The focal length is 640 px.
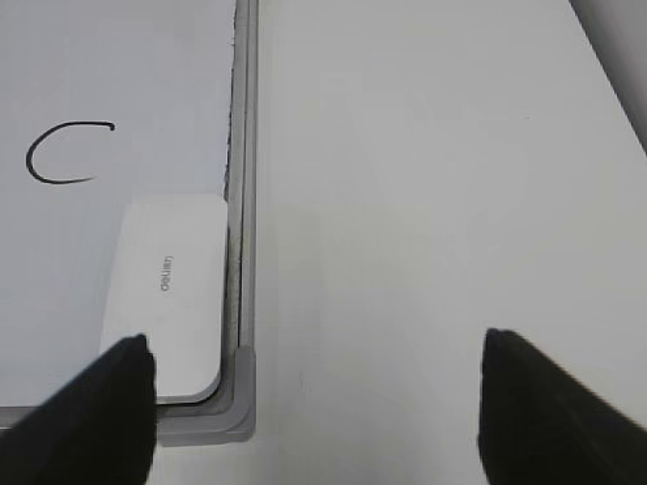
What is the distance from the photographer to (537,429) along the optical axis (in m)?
0.096

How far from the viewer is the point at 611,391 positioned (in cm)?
36.2

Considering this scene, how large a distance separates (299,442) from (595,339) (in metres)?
0.185

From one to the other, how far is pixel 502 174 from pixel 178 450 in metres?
0.285

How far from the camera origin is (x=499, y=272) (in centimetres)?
40.9

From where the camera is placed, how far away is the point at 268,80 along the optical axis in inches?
20.07

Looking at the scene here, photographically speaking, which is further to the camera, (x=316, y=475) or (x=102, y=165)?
(x=102, y=165)

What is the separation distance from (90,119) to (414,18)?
0.946ft

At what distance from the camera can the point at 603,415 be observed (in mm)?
90

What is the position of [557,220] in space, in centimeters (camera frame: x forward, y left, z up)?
(43.6, -15.8, 1.5)

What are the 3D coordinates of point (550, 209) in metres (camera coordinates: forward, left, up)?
(0.441, -0.156, 0.022)

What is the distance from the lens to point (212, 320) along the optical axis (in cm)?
34.2

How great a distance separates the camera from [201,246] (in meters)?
0.379

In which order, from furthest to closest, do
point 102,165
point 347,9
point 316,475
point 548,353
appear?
point 347,9 > point 102,165 > point 548,353 > point 316,475

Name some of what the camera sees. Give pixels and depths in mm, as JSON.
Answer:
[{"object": "eraser", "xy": [166, 293], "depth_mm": 357}]

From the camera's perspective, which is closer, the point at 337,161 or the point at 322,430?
the point at 322,430

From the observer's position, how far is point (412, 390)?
0.359 metres

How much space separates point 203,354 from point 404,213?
17.5 centimetres
